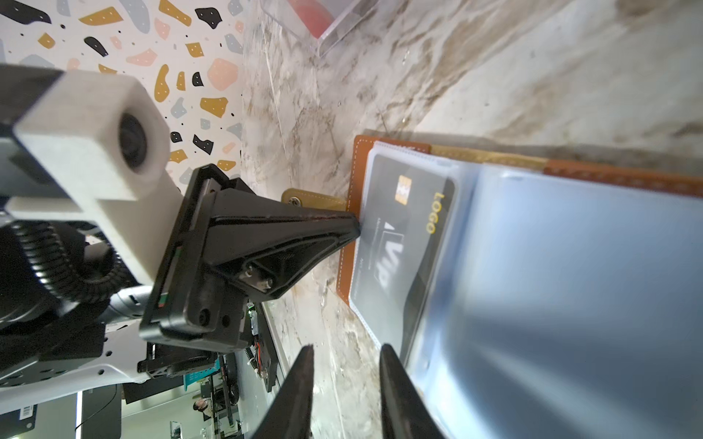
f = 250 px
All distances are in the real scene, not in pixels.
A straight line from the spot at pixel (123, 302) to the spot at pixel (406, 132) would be 7 in long.
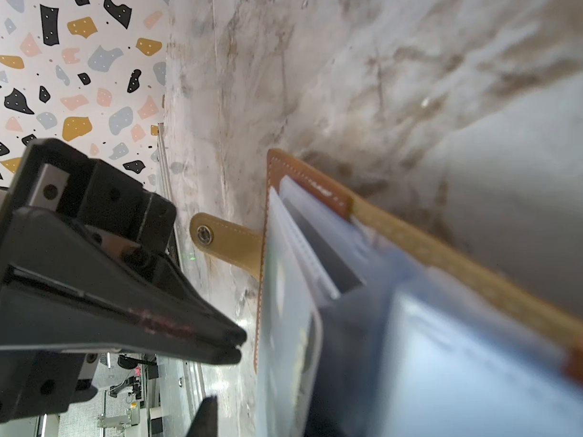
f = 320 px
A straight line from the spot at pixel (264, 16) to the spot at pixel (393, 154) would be 4 in long.
